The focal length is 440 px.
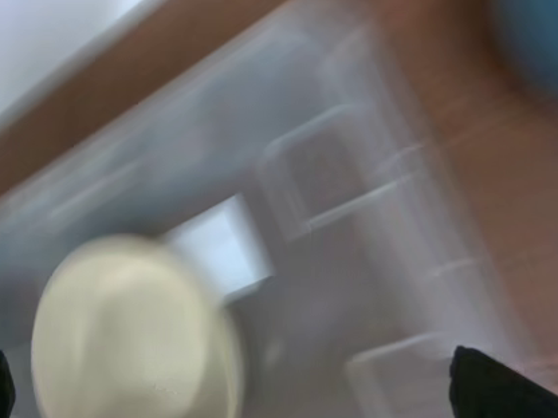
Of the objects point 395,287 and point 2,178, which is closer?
point 395,287

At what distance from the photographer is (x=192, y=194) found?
37.8 cm

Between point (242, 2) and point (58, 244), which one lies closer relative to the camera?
point (242, 2)

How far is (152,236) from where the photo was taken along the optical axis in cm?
39.0

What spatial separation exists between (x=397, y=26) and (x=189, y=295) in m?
0.259

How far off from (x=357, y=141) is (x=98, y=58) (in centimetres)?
27.3

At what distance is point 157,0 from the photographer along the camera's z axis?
0.398 meters

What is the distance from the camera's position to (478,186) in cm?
31.2

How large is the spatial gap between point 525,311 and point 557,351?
29 mm

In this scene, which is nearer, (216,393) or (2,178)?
(216,393)

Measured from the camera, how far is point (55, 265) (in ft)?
1.406

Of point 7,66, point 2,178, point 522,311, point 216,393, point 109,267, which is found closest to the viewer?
point 522,311

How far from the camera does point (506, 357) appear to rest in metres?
0.304

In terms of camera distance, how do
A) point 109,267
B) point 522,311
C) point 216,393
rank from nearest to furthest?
1. point 522,311
2. point 216,393
3. point 109,267

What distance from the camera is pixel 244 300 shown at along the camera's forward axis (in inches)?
14.22

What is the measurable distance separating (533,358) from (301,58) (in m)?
0.264

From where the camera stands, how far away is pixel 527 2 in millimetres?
305

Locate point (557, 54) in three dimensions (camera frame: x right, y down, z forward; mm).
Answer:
(173, -97, 299)

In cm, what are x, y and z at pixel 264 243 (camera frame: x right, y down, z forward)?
(-1.3, 2.8, 35.6)

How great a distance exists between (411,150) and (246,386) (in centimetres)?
22.7

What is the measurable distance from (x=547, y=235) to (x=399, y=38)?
166 mm

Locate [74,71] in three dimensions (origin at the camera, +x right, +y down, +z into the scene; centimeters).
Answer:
(-21.2, -14.3, 42.9)

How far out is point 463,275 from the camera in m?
0.313
